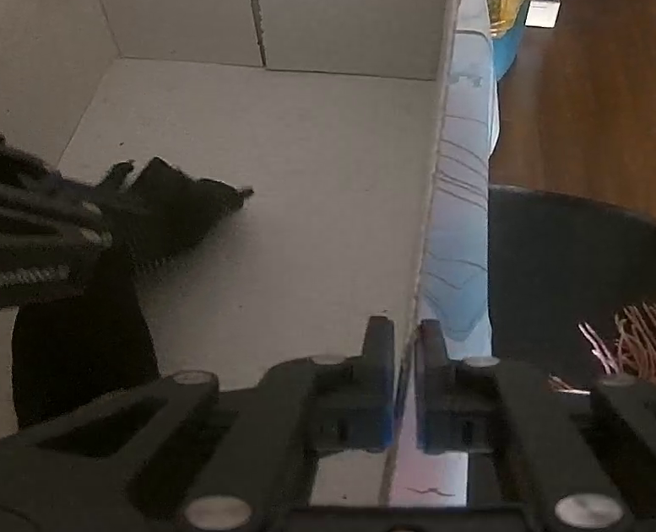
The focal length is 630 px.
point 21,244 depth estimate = 142 mm.
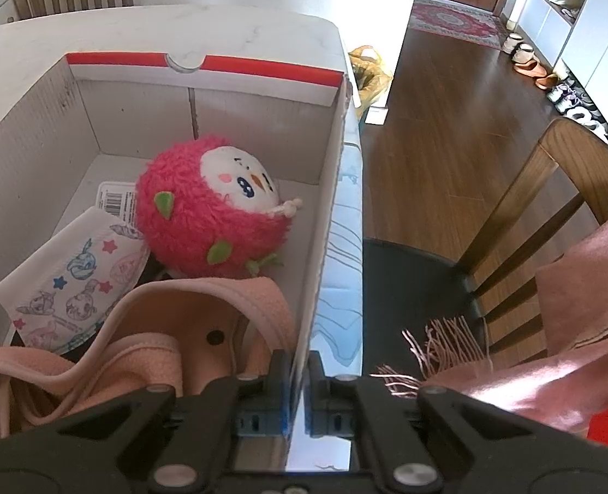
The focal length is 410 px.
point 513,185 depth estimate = 533 mm.
